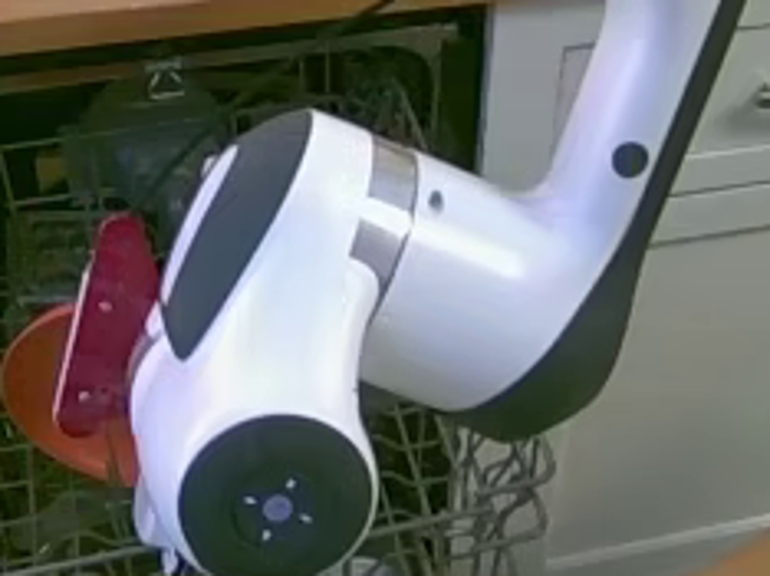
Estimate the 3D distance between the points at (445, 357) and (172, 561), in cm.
20.0
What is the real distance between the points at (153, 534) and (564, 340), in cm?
24.2
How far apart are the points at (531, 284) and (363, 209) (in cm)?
7.4
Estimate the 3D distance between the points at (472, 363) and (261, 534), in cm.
10.6
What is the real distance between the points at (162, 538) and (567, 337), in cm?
24.2
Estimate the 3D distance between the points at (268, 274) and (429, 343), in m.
0.071
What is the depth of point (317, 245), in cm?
46.9
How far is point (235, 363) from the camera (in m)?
0.455
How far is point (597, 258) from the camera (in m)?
0.492
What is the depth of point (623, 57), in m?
0.475
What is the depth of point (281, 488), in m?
0.442
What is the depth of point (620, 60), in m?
0.478
